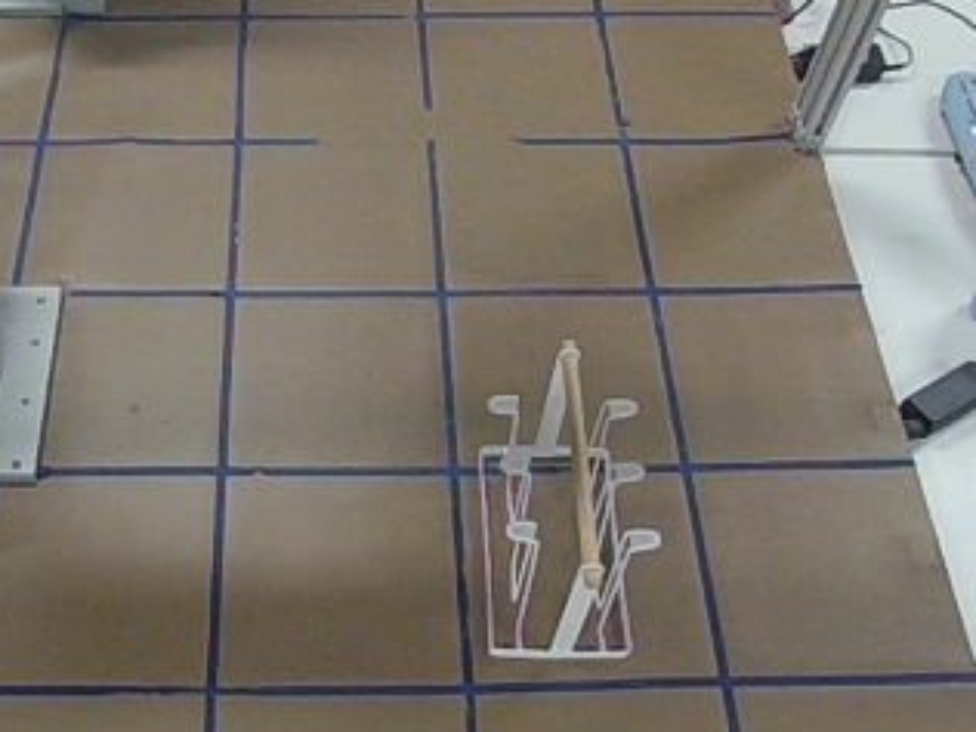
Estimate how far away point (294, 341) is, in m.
1.263
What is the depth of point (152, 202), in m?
1.365
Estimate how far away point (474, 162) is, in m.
1.401
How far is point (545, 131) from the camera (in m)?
1.432
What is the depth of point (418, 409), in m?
1.219
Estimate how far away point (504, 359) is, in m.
1.250
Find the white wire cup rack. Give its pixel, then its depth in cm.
(557, 560), 111.2 cm
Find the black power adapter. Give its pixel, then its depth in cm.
(968, 381), 130.0 cm
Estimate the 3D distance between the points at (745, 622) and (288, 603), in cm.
43.8
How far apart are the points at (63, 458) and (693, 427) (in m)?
0.663
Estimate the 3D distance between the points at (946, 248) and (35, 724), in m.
1.225
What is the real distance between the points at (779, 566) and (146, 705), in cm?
62.7
